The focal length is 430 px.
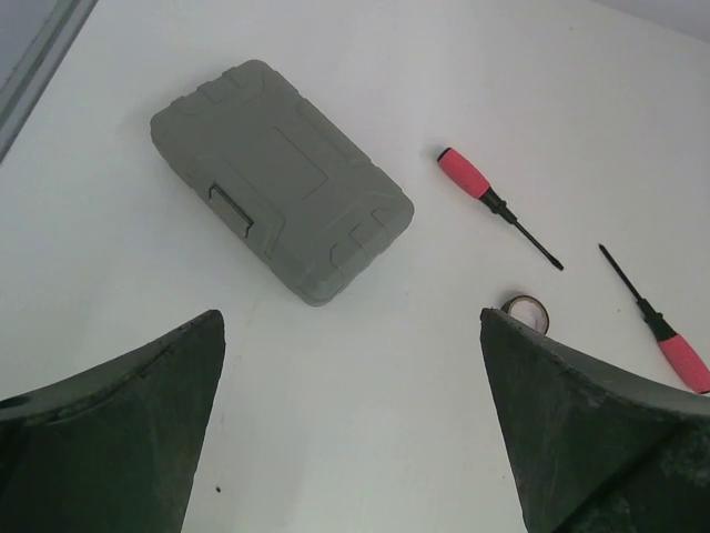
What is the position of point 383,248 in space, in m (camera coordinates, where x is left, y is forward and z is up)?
(-0.020, 0.344, 0.015)

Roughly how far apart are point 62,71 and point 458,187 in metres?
0.376

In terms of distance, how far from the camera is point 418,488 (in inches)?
12.79

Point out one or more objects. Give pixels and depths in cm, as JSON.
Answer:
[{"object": "case", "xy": [282, 180], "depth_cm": 33.3}]

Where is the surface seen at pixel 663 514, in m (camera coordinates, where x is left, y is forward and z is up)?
(-0.047, 0.066, -0.038)

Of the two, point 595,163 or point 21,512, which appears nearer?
point 21,512

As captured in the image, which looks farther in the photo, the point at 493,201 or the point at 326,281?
the point at 493,201

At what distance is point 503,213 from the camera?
414mm

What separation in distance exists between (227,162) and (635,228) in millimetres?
415

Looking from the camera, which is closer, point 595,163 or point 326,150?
point 326,150

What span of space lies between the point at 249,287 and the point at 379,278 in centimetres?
11.0

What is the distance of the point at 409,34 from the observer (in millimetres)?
482

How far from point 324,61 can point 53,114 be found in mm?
252

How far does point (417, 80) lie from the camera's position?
0.461 m

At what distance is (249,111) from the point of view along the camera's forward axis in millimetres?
348

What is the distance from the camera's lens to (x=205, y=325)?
13.1cm

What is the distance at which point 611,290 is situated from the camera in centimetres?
42.1

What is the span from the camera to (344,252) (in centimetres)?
32.3
